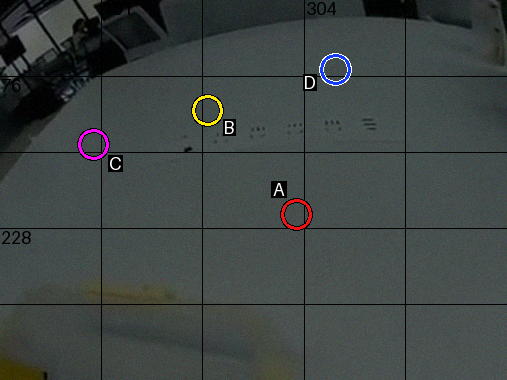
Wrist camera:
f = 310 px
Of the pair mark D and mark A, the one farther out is mark D.
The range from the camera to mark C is four hundred eighty millimetres.
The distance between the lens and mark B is four hundred forty-four millimetres.
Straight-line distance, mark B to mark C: two hundred eleven millimetres.
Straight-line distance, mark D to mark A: three hundred thirty millimetres.
